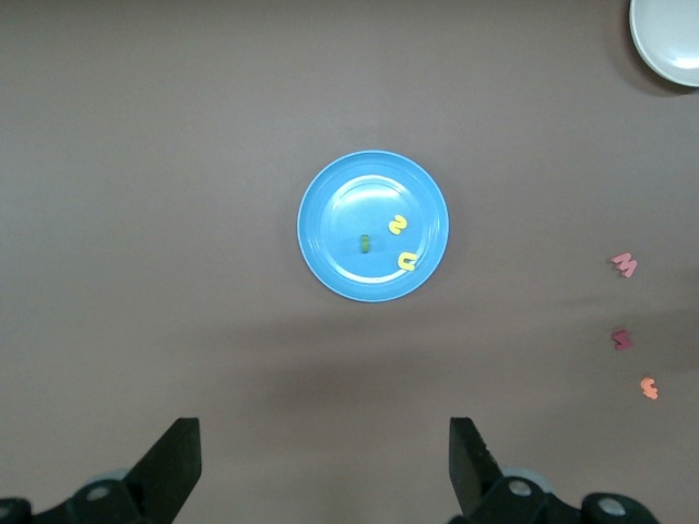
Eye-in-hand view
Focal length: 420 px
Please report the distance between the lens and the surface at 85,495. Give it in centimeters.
~10.1 cm.
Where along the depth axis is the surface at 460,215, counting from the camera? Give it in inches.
~22.9 in.
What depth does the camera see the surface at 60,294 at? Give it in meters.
~0.574 m.
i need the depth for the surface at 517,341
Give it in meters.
~0.604 m.
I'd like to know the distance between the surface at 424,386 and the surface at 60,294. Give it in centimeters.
~52.1 cm.
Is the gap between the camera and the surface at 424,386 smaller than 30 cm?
No.
